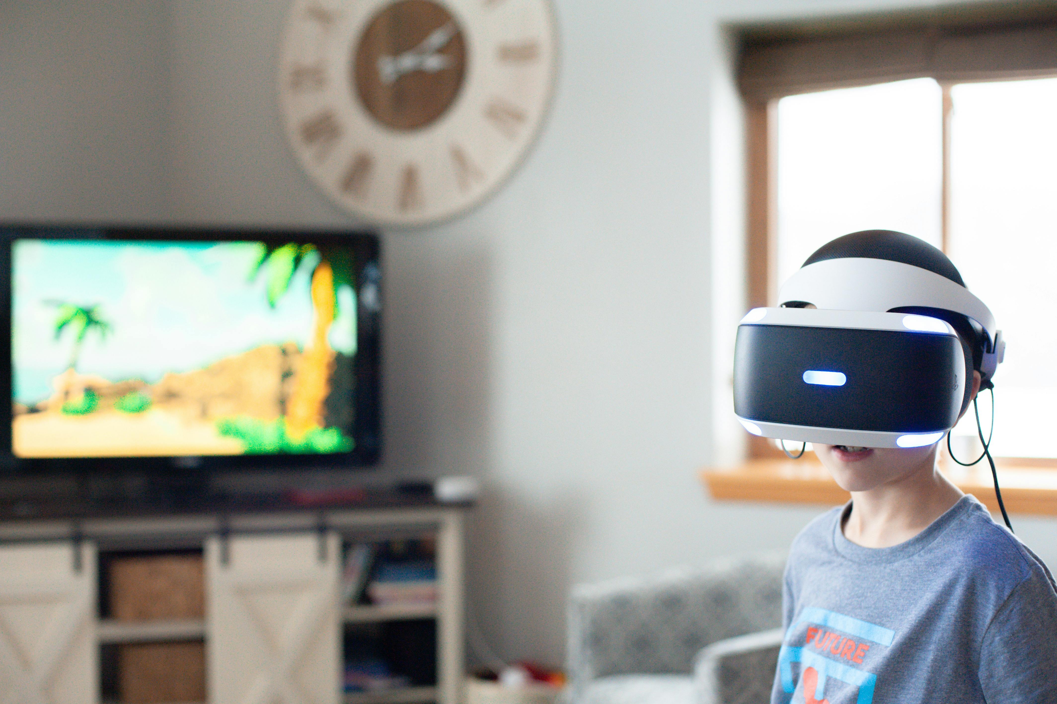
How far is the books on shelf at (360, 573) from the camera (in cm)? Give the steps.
Opposite edges: (363, 543), (346, 604)
Real span ≈ 17.6 cm
Span in pixels = sqrt((363 - 346)^2 + (604 - 543)^2) = 63 px
Focal length ≈ 900 px
Distance from the camera = focal length * real span / span in pixels = 900 * 17.6 / 63 = 251.4 cm
